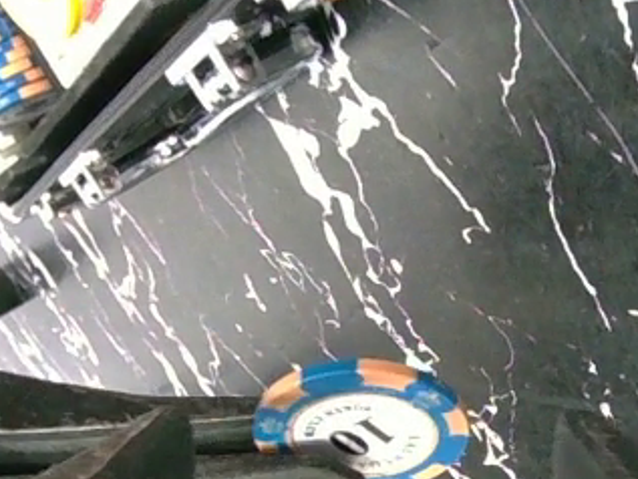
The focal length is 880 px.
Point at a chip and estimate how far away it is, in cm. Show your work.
Pixel: (361, 411)
Edge pixels: (275, 384), (462, 458)
Size in pixels = sqrt((462 - 275)^2 + (458 - 384)^2) = 201 px
Actual size ≈ 3.8 cm
Distance = focal length * actual size / size in pixels = 880 * 3.8 / 201 = 16.6 cm
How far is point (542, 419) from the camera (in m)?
0.249
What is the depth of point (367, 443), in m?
0.162
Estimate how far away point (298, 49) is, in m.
0.209
